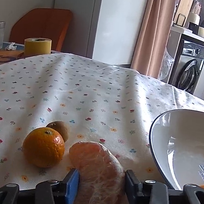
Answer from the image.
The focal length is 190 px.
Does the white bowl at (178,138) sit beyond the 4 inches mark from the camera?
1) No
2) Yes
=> 2
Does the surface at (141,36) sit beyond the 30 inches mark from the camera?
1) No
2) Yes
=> 2
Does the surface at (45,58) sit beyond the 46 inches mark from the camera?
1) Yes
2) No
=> 2
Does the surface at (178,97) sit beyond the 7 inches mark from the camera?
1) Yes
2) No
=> 1
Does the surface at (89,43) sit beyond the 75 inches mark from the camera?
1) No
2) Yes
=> 1
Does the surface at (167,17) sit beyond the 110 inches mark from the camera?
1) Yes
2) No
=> 2
